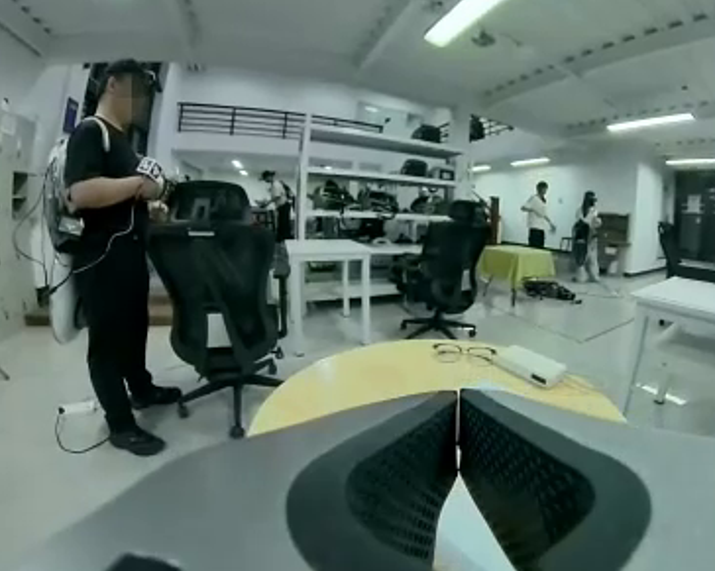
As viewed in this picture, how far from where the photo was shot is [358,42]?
8.856 feet

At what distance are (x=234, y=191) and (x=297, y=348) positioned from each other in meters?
1.337

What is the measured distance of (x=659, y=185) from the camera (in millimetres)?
3506

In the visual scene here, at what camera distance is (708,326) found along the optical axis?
0.543m

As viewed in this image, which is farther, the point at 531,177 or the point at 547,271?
the point at 531,177

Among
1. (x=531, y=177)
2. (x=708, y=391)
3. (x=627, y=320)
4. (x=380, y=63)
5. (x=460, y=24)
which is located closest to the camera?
(x=708, y=391)

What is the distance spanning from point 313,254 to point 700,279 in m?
2.374

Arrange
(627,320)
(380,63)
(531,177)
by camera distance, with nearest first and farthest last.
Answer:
(627,320) → (380,63) → (531,177)

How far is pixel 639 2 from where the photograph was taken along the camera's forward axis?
0.957 metres

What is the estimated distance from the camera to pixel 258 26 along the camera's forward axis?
253.9cm

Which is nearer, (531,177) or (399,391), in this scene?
(399,391)

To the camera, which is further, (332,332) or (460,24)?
(332,332)

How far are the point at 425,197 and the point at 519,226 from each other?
3.035 meters

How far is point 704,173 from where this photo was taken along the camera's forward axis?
2.815 m

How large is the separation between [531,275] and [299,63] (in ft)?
12.560

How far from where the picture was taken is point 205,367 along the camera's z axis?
4.288ft

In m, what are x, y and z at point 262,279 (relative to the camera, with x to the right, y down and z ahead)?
(-0.405, -0.020, 1.321)

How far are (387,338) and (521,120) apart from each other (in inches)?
155.73

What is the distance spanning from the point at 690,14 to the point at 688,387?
3027 millimetres

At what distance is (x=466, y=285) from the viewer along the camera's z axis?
214.4 centimetres

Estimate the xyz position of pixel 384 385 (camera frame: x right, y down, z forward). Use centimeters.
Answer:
(4.5, 19.2, 57.3)

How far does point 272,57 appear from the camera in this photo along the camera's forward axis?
3.059 metres

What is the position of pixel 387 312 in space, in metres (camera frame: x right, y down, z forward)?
(0.302, 0.285, 3.093)
